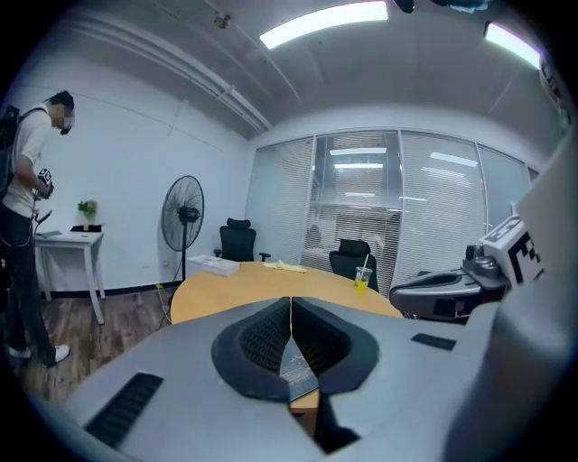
Ranking the point at <259, 191> and the point at <318, 167> by depth, the farther comes out as the point at <259, 191>.
The depth gap between the point at <366, 296> and the farther point at <325, 108> is 0.99m.
The point at <237, 253> lies at roughly 1.77m from the camera.
Looking through the camera, the point at <233, 126> is about 1.95m away.
